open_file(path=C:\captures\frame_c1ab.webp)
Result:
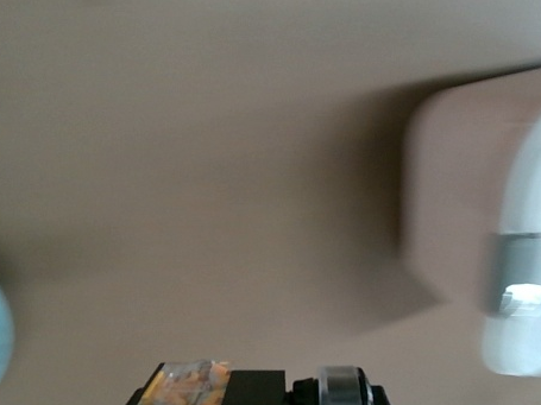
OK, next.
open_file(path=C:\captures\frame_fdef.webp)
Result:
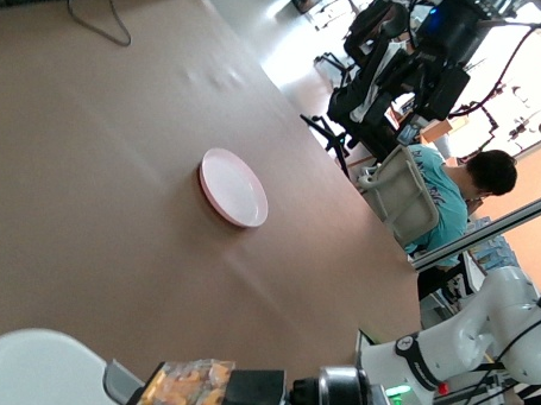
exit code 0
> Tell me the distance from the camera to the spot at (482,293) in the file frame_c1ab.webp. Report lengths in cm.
I'd say 32.0 cm.
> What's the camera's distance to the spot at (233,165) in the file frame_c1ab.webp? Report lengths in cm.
Maybe 35.7 cm.
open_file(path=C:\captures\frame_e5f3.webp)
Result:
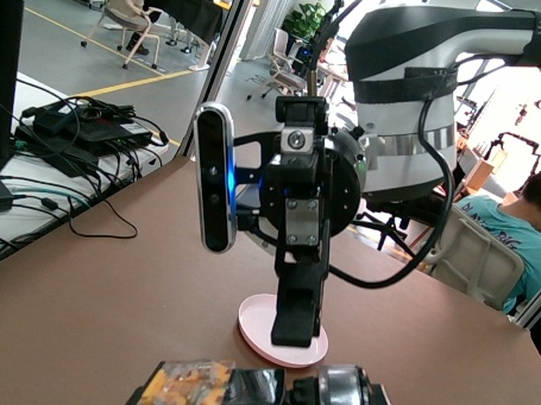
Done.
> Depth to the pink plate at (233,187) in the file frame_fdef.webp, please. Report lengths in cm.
Around 101.3 cm.
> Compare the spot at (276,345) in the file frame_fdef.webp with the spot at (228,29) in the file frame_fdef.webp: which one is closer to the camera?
Going with the spot at (276,345) in the file frame_fdef.webp.
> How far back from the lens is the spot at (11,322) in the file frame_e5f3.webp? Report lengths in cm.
It's about 67.3 cm away.
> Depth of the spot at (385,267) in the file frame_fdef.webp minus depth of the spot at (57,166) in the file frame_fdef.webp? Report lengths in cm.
The spot at (385,267) in the file frame_fdef.webp sits 79.4 cm further back.
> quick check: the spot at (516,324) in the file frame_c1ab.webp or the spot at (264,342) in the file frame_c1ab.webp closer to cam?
It's the spot at (516,324) in the file frame_c1ab.webp.
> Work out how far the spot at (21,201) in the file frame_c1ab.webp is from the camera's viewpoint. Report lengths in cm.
Looks like 30.5 cm.
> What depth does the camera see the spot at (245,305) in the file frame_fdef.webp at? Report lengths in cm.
Approximately 84.4 cm.
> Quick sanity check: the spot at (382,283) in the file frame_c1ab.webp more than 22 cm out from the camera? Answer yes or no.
yes
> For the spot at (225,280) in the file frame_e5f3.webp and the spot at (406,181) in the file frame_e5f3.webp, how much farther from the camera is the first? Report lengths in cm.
Around 56.9 cm, I think.
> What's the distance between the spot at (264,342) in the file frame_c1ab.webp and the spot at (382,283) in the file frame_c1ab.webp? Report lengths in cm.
approx 13.6 cm
